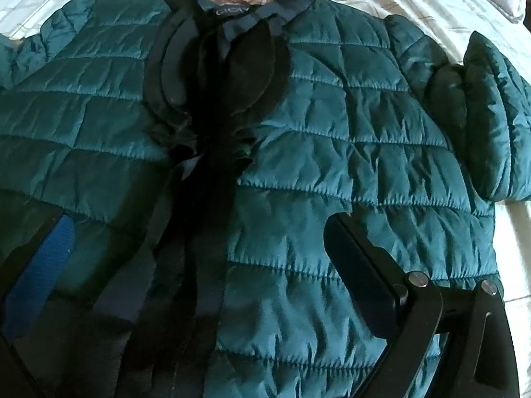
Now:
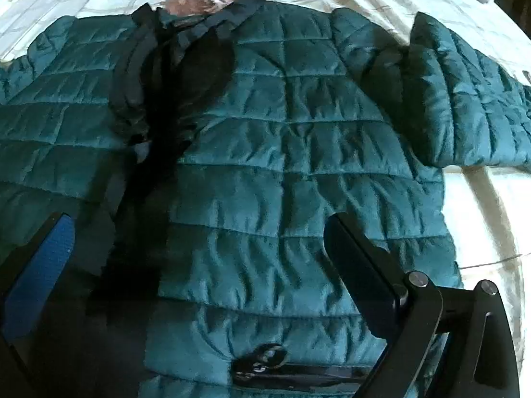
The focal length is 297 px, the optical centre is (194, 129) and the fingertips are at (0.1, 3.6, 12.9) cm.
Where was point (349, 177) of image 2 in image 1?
[418, 210]
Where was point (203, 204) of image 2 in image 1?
[269, 240]
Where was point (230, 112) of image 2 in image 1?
[290, 123]
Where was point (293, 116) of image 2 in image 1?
[357, 134]
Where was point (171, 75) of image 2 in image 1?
[219, 72]
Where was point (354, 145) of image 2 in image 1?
[421, 173]
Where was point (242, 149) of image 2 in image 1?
[310, 172]
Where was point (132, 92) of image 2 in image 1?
[171, 89]
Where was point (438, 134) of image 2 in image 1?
[498, 168]
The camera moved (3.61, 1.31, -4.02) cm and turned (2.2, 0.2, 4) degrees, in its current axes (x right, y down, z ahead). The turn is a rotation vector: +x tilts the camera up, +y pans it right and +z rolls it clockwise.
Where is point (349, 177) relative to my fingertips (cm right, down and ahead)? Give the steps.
Same point in image 1: (418, 210)
Lens distortion: too large to triangulate
Estimated depth ≈ 17.6 cm
Right of the camera ≈ 10.3 cm
Down from the camera ≈ 3.2 cm
Offset = (right, down, depth) - fingertips = (10.3, 3.2, 17.6) - (0.1, 3.6, 12.9) = (10.2, -0.4, 4.7) cm
Between the fingers? no
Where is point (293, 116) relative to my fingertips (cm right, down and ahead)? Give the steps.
Same point in image 1: (357, 134)
Lens distortion: too large to triangulate
Estimated depth ≈ 22.3 cm
Right of the camera ≈ 7.7 cm
Down from the camera ≈ -1.0 cm
Offset = (right, down, depth) - fingertips = (7.7, -1.0, 22.3) - (0.1, 3.6, 12.9) = (7.6, -4.6, 9.4) cm
Between the fingers? no
